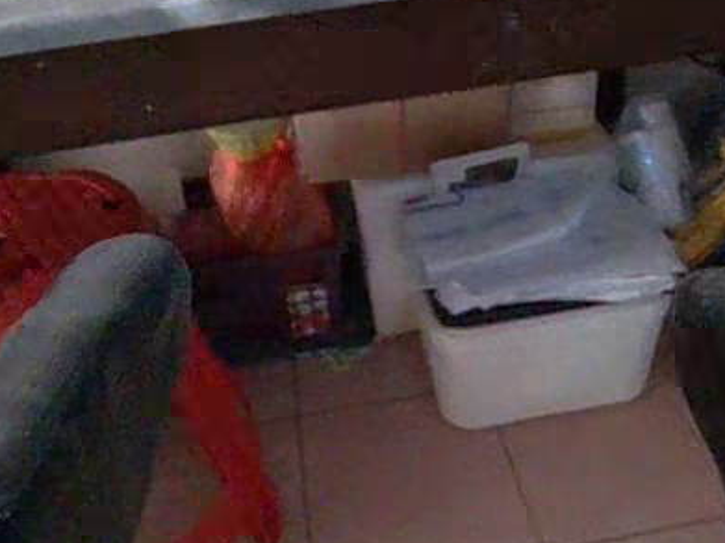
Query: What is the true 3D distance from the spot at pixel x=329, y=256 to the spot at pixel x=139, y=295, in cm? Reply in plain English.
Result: I'd say 105.7 centimeters.
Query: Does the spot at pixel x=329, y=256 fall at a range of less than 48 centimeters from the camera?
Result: nope
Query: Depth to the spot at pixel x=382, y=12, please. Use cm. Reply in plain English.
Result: About 46.1 centimeters.
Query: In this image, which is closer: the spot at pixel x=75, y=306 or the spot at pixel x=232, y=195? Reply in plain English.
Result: That would be the spot at pixel x=75, y=306.
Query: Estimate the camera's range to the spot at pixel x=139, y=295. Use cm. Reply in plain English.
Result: Somewhere near 8.5 centimeters.
